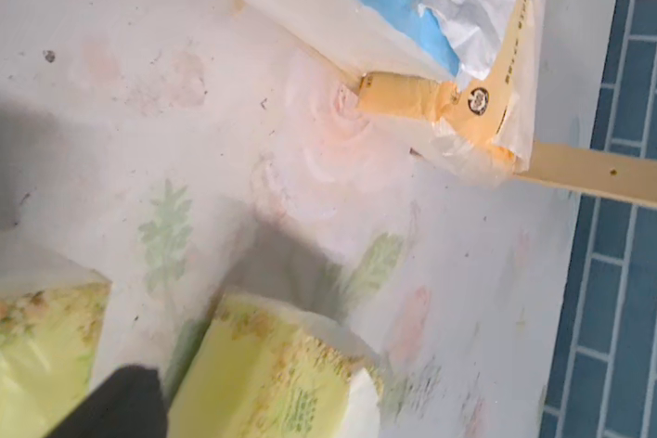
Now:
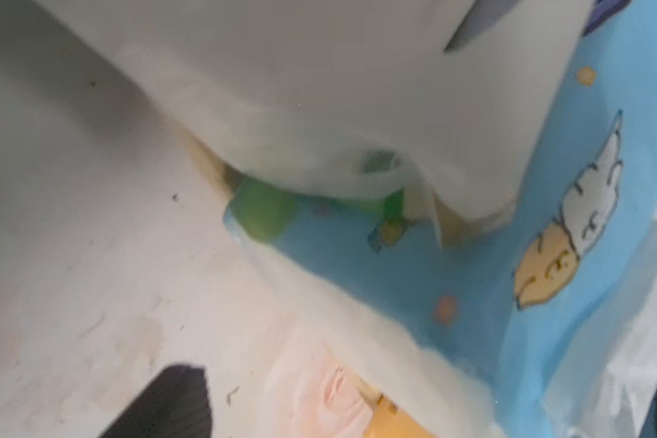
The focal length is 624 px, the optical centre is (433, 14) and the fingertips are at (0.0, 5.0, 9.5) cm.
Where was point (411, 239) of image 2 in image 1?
out of view
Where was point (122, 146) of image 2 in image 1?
out of view
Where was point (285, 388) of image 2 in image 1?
[302, 100]
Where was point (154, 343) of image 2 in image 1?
[198, 68]
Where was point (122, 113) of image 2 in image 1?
out of view
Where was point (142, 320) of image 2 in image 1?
[185, 54]
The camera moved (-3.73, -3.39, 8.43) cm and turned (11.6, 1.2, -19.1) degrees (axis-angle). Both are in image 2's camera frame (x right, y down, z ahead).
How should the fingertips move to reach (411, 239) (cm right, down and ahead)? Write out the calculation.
Same point in image 1: out of view, so can't triangulate
Depth by eye ~ 8.9 cm
Right of the camera ~ -0.3 cm
Down from the camera ~ 3.0 cm
From the fingertips = (right, down, depth) - fingertips = (-0.3, 3.0, 8.9) - (0.0, 5.0, 9.5) = (-0.3, -2.0, -0.6) cm
Would closing now pinch that exact spot? no
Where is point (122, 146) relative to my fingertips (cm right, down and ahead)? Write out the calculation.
Same point in image 1: out of view, so can't triangulate
Depth by eye ~ 11.7 cm
Right of the camera ~ -5.8 cm
Down from the camera ~ 2.3 cm
From the fingertips = (right, down, depth) - fingertips = (-5.8, 2.3, 11.7) - (0.0, 5.0, 9.5) = (-5.8, -2.7, 2.2) cm
Would closing now pinch that exact spot? no
